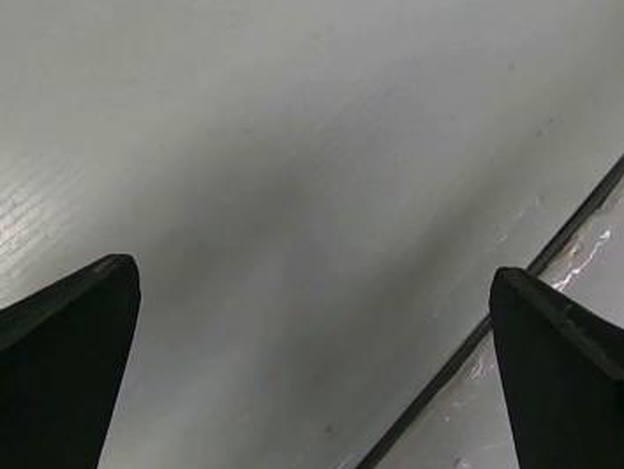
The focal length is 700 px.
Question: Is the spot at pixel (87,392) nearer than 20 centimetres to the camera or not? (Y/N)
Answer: Y

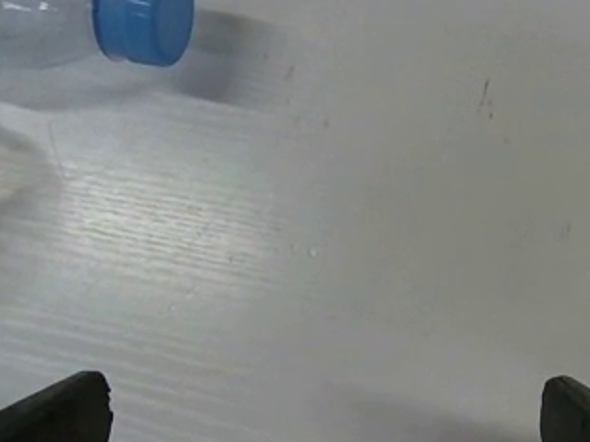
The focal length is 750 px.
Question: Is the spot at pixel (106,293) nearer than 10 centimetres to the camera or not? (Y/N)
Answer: N

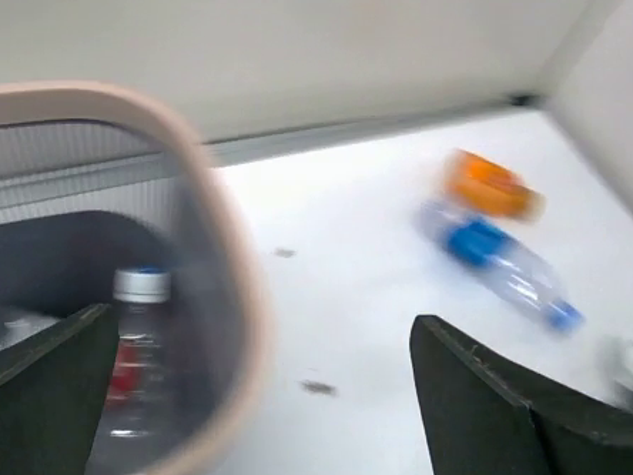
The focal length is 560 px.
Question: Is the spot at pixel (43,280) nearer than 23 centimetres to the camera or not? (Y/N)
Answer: N

